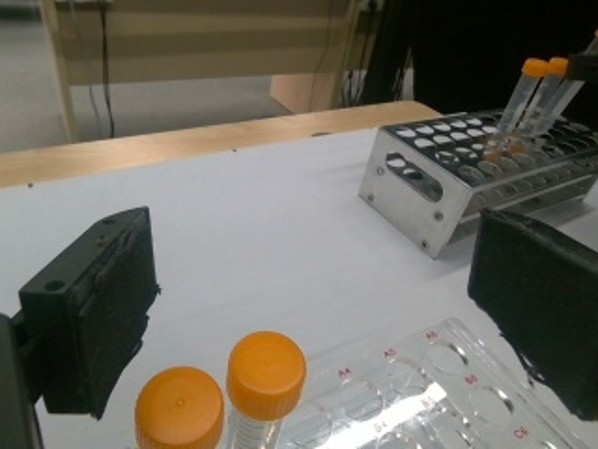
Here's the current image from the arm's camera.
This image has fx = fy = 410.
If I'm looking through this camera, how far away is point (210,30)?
Its depth is about 147.6 centimeters.
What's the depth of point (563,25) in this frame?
Around 107.1 centimeters.
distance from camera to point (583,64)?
39.3 centimeters, roughly.
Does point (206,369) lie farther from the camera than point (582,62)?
no
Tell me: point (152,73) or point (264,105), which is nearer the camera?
Point (152,73) is nearer the lens.
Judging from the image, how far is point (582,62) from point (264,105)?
About 208.6 centimeters.
